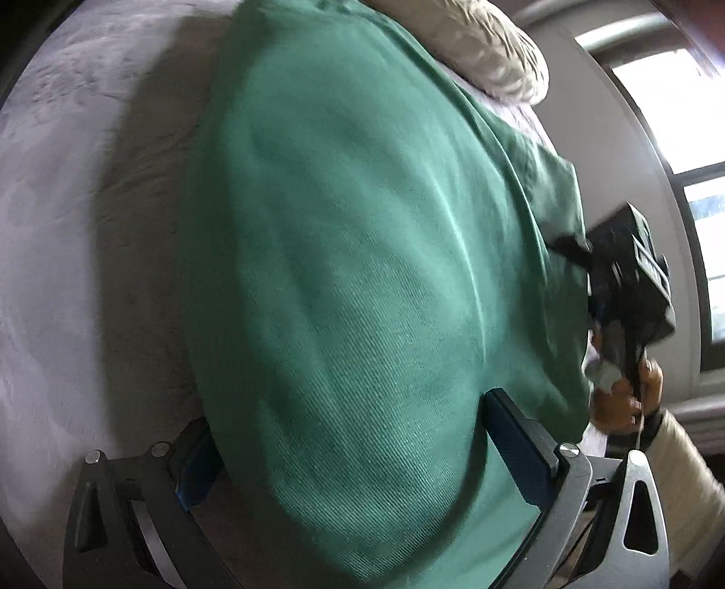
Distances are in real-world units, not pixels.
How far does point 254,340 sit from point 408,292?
4.1cm

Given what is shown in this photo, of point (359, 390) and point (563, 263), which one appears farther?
point (563, 263)

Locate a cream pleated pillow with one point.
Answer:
(490,50)

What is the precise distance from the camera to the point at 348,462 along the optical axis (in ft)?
0.205

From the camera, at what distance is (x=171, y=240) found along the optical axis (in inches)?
3.35

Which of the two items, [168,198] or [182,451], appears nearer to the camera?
[182,451]

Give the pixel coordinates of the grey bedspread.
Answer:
(68, 204)

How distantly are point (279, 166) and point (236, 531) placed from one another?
13.3 centimetres

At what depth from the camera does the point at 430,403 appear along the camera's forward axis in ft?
0.258

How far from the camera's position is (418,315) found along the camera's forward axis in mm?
75

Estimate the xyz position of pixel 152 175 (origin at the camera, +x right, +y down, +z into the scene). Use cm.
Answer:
(-8.7, -5.5, 8.0)

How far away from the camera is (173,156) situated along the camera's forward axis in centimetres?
8.5

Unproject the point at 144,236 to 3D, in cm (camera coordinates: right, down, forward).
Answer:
(-8.3, -2.8, 7.9)

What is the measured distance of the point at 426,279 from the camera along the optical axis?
0.078 m

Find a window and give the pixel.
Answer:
(680, 91)

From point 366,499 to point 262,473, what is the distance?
29 mm

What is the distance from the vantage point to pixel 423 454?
75mm

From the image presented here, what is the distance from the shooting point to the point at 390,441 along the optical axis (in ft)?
0.223

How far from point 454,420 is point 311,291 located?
0.066 metres

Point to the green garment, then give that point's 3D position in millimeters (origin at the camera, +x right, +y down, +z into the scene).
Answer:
(354, 272), at (-3, -9, 66)
